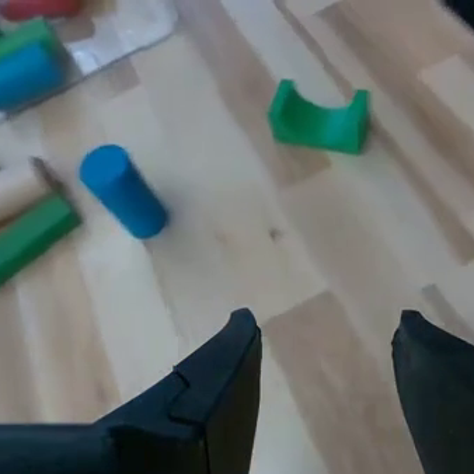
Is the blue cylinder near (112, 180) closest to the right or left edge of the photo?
left
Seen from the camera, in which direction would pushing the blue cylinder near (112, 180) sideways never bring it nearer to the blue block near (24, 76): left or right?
right
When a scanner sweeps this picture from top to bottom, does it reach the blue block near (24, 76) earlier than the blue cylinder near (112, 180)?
yes
